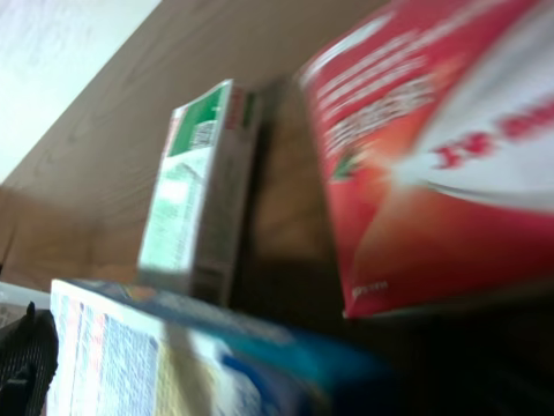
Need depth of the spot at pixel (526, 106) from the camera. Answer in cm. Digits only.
7.5

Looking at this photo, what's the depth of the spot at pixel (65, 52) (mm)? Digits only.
512

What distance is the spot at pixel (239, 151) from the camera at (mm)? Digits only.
175

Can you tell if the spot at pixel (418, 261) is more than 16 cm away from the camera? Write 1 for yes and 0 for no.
0

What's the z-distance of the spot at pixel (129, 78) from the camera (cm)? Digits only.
40.4

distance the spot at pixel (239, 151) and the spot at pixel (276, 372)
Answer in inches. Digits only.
4.6

